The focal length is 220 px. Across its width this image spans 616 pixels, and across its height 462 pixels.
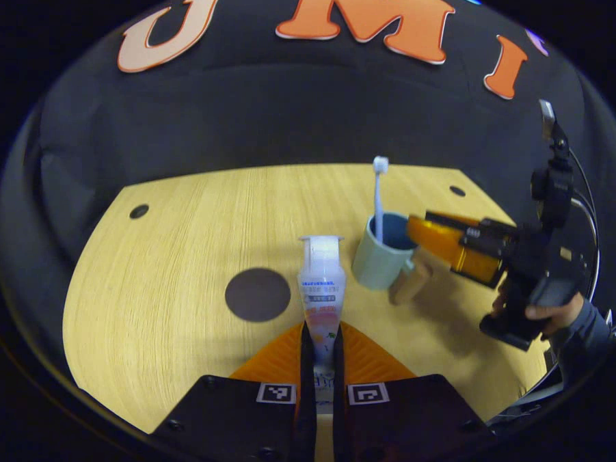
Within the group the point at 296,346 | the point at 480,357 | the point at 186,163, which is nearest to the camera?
the point at 296,346

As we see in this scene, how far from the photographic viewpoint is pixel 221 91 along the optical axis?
0.307 metres

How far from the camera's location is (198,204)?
391 millimetres

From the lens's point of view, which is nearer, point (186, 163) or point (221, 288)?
point (221, 288)

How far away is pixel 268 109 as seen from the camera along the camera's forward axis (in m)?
0.365

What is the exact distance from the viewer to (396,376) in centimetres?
6.6

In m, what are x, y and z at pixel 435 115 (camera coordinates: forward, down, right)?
(0.388, -0.316, 0.299)

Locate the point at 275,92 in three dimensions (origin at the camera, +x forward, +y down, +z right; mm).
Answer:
(332, -295, -67)

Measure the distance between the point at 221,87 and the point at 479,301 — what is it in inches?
24.29

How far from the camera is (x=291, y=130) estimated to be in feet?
1.362

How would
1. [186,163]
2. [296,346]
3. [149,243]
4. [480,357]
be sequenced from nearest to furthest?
[296,346] < [480,357] < [149,243] < [186,163]

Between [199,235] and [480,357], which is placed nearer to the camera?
[480,357]

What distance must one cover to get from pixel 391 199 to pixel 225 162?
0.378m

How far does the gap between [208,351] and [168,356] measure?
62mm

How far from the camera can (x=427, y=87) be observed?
326 mm

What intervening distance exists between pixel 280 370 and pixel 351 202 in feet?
1.192

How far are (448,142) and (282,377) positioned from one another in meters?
0.645

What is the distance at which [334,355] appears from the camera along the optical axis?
9.5 cm

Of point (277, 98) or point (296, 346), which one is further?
point (277, 98)

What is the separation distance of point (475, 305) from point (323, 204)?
334 millimetres

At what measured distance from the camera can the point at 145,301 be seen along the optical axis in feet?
0.777

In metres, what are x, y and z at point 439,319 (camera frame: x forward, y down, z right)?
(0.240, 0.140, 0.181)

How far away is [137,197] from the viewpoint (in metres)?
0.411
